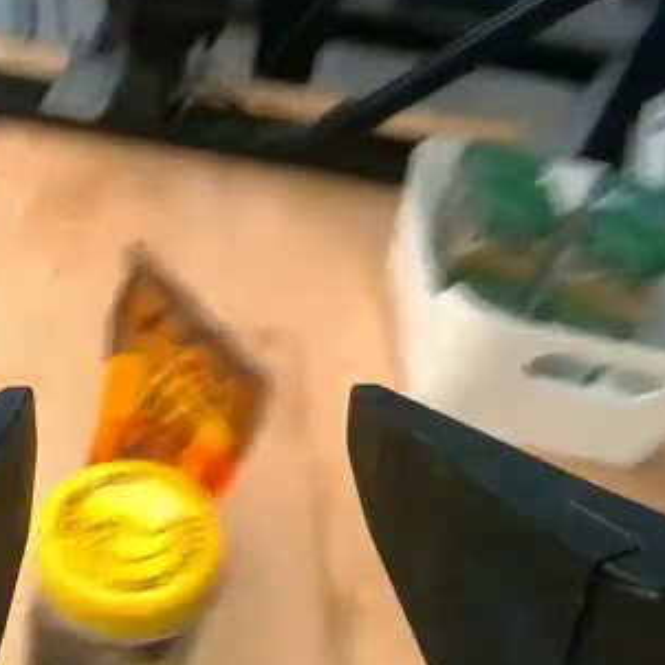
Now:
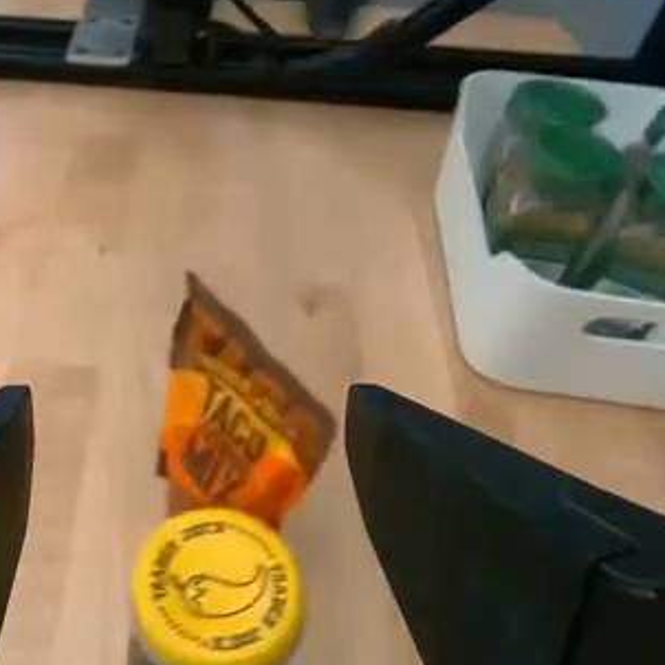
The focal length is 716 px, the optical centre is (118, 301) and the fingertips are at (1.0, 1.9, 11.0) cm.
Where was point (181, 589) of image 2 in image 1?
[87, 533]
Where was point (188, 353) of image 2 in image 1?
[125, 337]
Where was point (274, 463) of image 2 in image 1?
[207, 444]
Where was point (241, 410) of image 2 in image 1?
[176, 389]
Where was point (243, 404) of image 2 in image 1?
[179, 380]
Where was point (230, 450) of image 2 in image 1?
[158, 440]
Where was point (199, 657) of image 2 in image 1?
[99, 599]
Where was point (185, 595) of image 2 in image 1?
[90, 540]
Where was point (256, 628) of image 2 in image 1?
[166, 574]
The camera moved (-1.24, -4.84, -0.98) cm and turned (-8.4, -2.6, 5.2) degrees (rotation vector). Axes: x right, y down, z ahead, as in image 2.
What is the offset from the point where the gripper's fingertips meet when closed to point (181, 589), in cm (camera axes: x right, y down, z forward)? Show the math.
In image 1: (87, 533)
Lens distortion: small
With the camera's turn undone = (87, 533) rotated by (8.4, 2.6, -5.2) degrees = (136, 422)
Parallax in y = 422 - 589 = -167 px
Pixels from centre = 422 - 301 = 121 px
Depth = (focal length * move down - pixels from centre * move ahead) / parallax = (716 * (-4.84) - 121 * (-0.98)) / (-167) = (-3465.44 - (-118.58)) / (-167) = -3346.86 / (-167) = 20.0 cm
Right of the camera = (x - centre x) * depth / focal length = (181 - 118) * 20.0 / 716 = 1.8 cm
Down from the camera = (y - centre y) * depth / focal length = (589 - 301) * 20.0 / 716 = 8.0 cm
Offset = (right, down, depth) - fingertips = (1.8, 8.0, 20.0) - (1.0, 1.9, 11.0) = (0.8, 6.1, 9.0) cm
Between the fingers? no
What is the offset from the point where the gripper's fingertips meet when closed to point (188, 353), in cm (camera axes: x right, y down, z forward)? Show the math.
In image 1: (125, 337)
Lens distortion: small
With the camera's turn undone = (125, 337) rotated by (8.4, 2.6, -5.2) degrees = (156, 230)
Parallax in y = 230 - 353 = -123 px
Pixels from centre = 230 - 301 = -71 px
Depth = (focal length * move down - pixels from centre * move ahead) / parallax = (716 * (-4.84) - (-71) * (-0.98)) / (-123) = (-3465.44 - 69.58) / (-123) = -3535.02 / (-123) = 28.7 cm
Right of the camera = (x - centre x) * depth / focal length = (188 - 118) * 28.7 / 716 = 2.8 cm
Down from the camera = (y - centre y) * depth / focal length = (353 - 301) * 28.7 / 716 = 2.1 cm
Offset = (right, down, depth) - fingertips = (2.8, 2.1, 28.7) - (1.0, 1.9, 11.0) = (1.8, 0.2, 17.7) cm
Between the fingers? no
